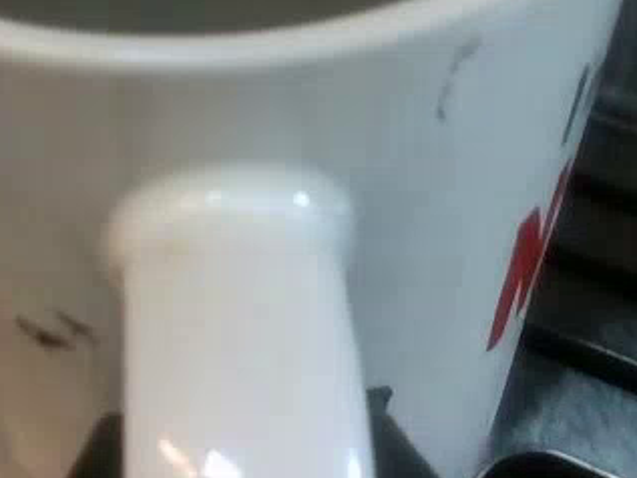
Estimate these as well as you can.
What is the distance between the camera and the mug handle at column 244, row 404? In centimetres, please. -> Approximately 8.4 centimetres.
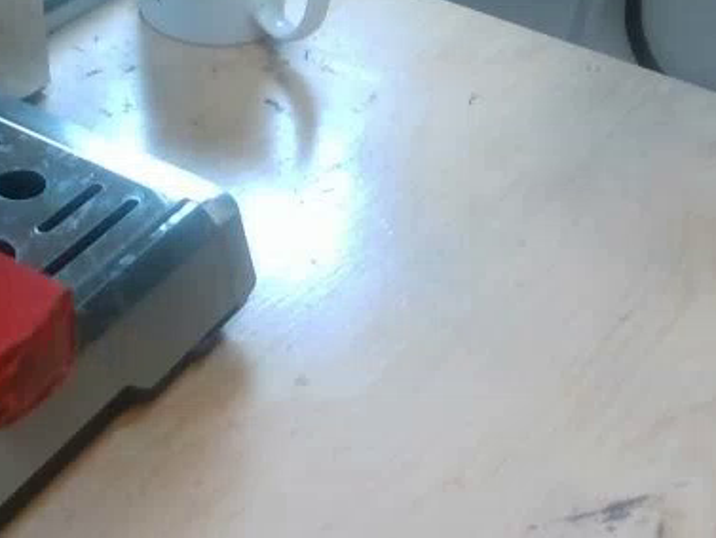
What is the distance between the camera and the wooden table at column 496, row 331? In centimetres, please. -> Approximately 46.2 centimetres.
